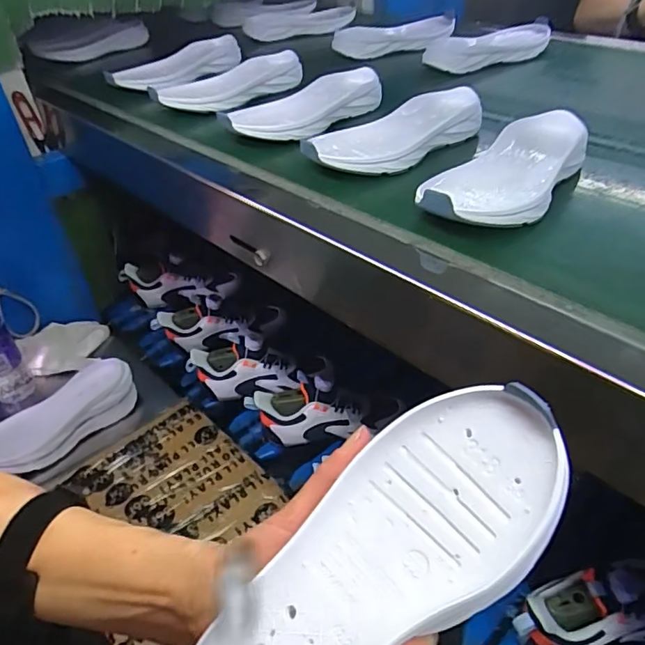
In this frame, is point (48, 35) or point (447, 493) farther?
point (48, 35)

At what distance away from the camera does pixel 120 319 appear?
3.414ft

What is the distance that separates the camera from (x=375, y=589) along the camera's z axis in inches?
9.81

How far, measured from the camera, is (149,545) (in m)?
0.298

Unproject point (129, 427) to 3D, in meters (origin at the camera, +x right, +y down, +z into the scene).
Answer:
(-0.283, 0.154, 0.788)

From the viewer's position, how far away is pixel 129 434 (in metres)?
0.772

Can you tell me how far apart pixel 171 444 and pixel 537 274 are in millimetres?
560

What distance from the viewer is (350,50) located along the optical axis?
2.798 feet

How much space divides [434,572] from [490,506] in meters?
0.039

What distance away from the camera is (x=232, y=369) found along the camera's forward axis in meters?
0.813

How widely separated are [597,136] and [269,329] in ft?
1.907

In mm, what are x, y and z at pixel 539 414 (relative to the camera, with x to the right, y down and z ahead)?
(96, 41, 238)

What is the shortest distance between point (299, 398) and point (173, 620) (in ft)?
1.539

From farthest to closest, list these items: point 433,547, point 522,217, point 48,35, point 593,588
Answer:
point 48,35 → point 593,588 → point 522,217 → point 433,547

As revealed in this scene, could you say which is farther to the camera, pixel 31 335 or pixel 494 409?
pixel 31 335

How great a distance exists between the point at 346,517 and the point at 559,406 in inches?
18.35

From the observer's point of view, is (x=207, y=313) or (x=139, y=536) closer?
(x=139, y=536)

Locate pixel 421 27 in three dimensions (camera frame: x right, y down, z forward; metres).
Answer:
(0.168, -0.502, 0.912)

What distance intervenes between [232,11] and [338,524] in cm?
109.0

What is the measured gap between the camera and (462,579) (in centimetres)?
23.5

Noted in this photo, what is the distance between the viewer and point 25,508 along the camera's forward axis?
30.7 centimetres

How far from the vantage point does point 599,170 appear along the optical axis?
526 mm

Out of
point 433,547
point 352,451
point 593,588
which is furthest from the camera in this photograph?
point 593,588
